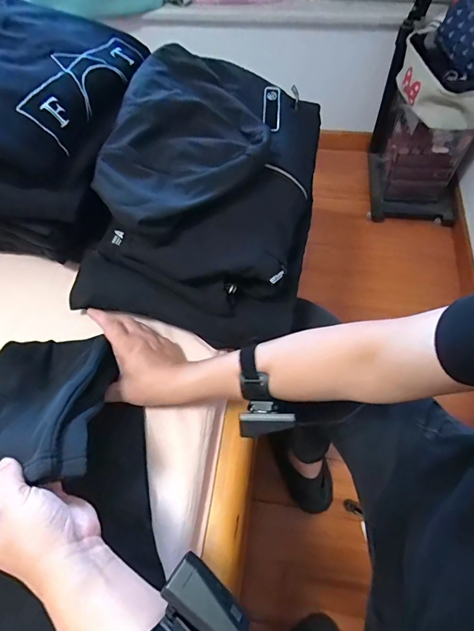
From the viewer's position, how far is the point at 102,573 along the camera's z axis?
0.984 ft

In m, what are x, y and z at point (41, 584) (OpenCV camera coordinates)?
(-0.150, 0.207, 0.292)

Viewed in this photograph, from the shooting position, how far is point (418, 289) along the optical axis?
1.235m

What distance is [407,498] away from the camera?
0.489 meters

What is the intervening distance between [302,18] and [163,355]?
4.504 ft

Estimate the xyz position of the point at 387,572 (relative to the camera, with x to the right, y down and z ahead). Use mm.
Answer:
(183, 314, 463)

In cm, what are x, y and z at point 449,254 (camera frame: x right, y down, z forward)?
(72.4, -20.9, 129.5)

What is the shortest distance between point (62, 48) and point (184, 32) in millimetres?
969

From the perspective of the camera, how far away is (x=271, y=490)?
0.959 meters

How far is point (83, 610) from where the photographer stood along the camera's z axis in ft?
0.926

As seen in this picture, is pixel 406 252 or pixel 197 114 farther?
pixel 406 252

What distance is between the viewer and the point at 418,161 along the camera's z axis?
49.59 inches

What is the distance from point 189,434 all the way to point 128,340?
14.9 centimetres

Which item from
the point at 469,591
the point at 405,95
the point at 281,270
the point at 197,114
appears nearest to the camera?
the point at 469,591

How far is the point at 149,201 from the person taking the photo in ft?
1.605

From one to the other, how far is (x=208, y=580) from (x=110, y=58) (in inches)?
26.83

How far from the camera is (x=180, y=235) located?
1.617ft

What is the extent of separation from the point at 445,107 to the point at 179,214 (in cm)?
95.5

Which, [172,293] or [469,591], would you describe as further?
[172,293]

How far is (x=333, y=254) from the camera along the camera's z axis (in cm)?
135.5

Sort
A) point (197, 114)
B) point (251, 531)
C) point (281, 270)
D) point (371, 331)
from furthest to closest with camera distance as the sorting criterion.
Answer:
1. point (251, 531)
2. point (197, 114)
3. point (281, 270)
4. point (371, 331)

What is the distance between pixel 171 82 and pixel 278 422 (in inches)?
20.65

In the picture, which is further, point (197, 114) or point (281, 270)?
point (197, 114)
